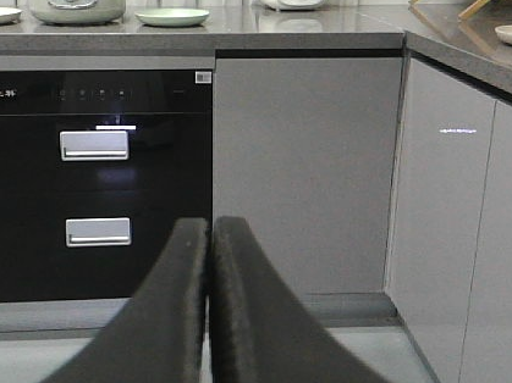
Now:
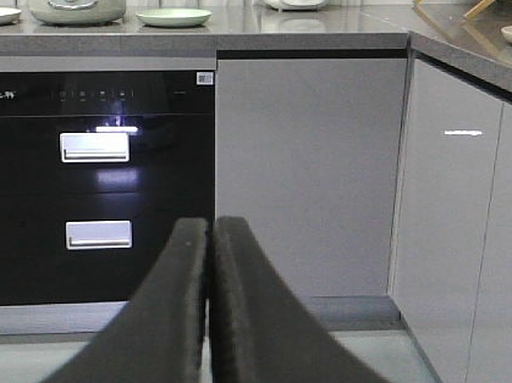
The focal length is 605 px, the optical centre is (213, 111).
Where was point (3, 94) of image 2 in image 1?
[3, 93]
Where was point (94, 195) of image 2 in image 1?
[93, 193]
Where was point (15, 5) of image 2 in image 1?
[15, 5]
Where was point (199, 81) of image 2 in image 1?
[198, 80]
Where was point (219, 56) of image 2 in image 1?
[217, 55]
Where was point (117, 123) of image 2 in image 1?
[117, 122]
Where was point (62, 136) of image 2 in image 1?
[62, 134]
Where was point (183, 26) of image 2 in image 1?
[182, 25]
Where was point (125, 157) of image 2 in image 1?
[124, 156]
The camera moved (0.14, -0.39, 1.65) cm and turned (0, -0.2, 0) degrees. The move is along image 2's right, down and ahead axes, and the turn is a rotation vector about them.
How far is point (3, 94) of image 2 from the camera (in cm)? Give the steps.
Match in image 1: (3, 93)
Lens distortion: small
Corrected for the turn = (3, 93) rotated by (0, 0.2, 0) degrees = (5, 93)
Disparity in x = 5 - 3 = 2 px, too small to triangulate
Estimated depth ~ 143.4 cm
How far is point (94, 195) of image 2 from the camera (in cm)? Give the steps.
Match in image 1: (93, 193)
Lens distortion: small
Corrected for the turn = (93, 193) rotated by (0, 0.2, 0) degrees = (95, 193)
Disparity in y = 193 - 195 = -2 px, too small to triangulate
Estimated depth ~ 152.0 cm
